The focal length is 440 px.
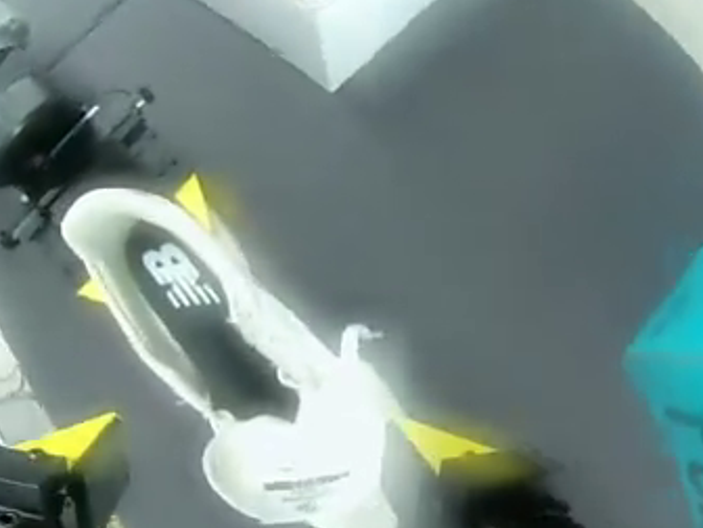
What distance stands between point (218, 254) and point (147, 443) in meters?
0.183

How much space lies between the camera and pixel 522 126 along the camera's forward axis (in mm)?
325

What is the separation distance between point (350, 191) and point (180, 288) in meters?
0.139

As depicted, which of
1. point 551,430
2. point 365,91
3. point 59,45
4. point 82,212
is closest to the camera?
point 82,212

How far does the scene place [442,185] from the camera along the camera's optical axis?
0.321 metres

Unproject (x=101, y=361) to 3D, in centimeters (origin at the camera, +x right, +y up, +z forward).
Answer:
(-20.1, -8.2, 31.3)

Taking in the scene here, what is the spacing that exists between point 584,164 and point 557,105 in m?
0.053

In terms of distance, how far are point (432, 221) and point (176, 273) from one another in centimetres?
18.4

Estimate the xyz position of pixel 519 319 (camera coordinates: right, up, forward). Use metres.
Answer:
(0.125, -0.040, 0.307)

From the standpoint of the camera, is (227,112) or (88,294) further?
(227,112)

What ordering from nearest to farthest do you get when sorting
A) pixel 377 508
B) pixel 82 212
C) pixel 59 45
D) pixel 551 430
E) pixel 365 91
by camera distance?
pixel 82 212, pixel 377 508, pixel 551 430, pixel 365 91, pixel 59 45

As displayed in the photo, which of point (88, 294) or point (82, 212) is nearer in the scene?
point (82, 212)

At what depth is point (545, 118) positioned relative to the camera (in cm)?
32.5

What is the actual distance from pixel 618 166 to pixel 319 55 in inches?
10.20

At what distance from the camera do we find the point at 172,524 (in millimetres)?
294

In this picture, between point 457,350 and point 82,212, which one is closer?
point 82,212

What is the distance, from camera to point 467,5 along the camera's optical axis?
0.340 m

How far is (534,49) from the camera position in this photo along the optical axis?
333 millimetres

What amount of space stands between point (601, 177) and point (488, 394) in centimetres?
19.4

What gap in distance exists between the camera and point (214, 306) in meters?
0.292

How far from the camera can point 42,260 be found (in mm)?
326

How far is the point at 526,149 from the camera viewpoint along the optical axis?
1.057 feet

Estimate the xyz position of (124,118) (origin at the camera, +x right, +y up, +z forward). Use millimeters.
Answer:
(-138, 92, 239)
